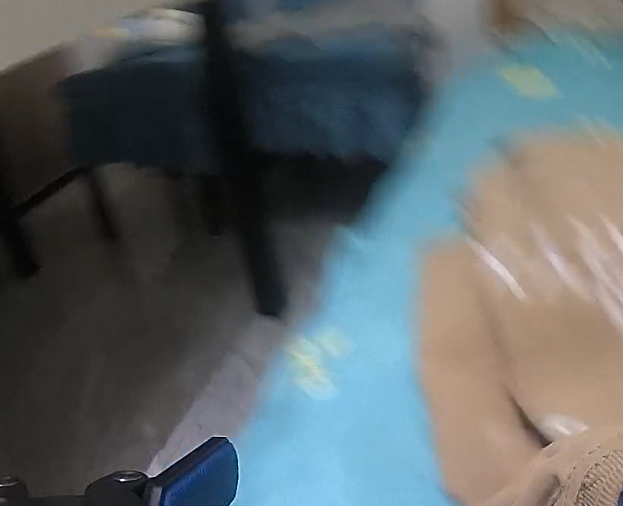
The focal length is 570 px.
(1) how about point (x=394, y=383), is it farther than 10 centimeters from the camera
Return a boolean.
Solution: true
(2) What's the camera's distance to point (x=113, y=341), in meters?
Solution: The z-distance from the camera to point (x=113, y=341) is 1.088 meters.
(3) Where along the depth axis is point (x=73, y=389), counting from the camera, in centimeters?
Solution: The camera is separated from point (x=73, y=389) by 98.6 centimeters.
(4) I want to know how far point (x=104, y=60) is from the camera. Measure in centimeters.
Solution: The distance between the lens and point (x=104, y=60) is 128.8 centimeters.
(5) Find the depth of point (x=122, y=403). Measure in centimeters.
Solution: Point (x=122, y=403) has a depth from the camera of 93.5 centimeters.
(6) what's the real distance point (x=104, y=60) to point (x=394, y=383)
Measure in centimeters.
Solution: The direct distance between point (x=104, y=60) and point (x=394, y=383) works out to 125.3 centimeters.
